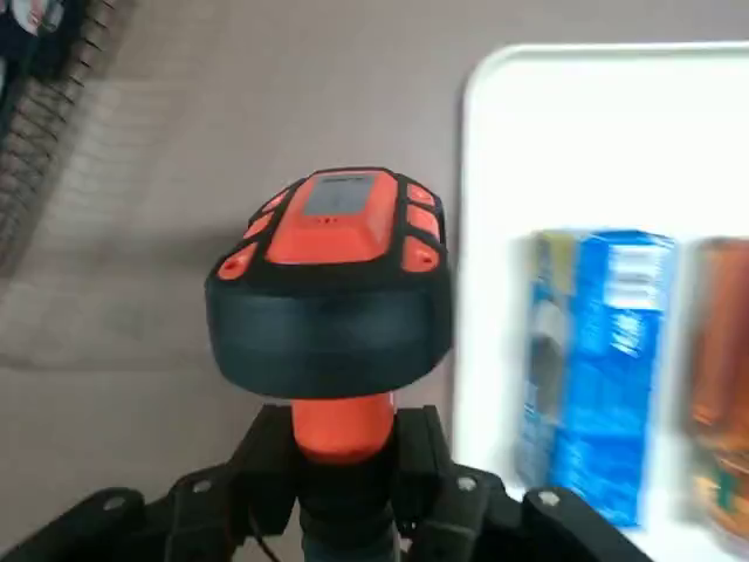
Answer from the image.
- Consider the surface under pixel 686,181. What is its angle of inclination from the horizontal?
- 0 degrees.
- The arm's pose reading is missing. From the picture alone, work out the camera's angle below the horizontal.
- 80 degrees.
